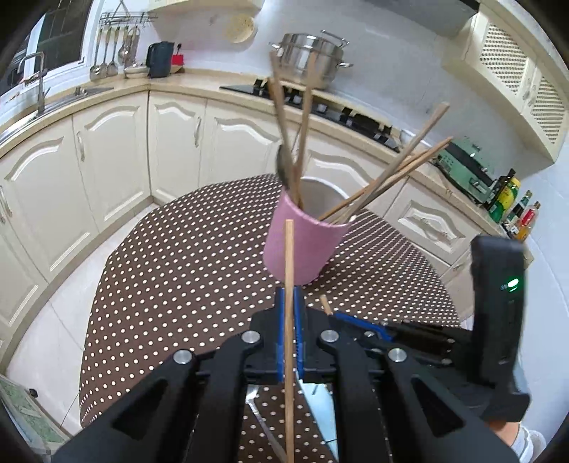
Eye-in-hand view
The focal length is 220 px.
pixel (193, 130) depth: 81.5 cm
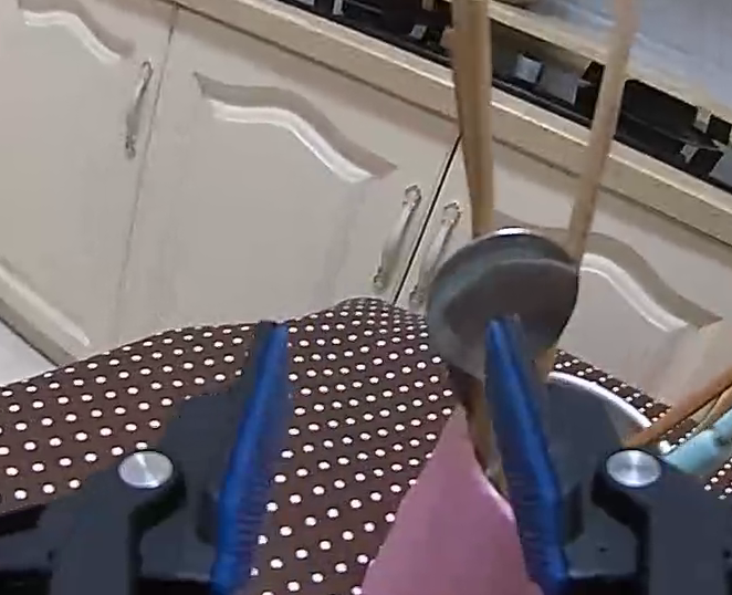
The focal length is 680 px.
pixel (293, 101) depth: 78.2 cm
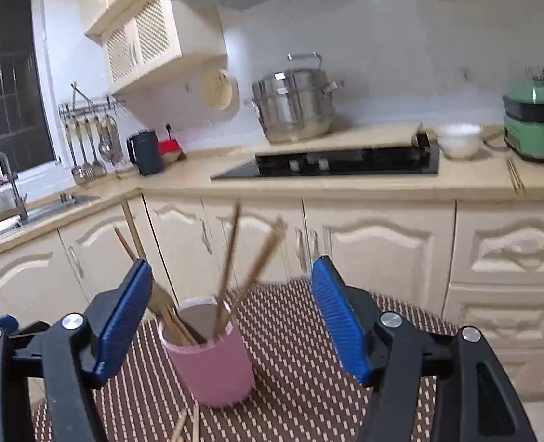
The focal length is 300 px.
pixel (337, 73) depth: 112.8 cm
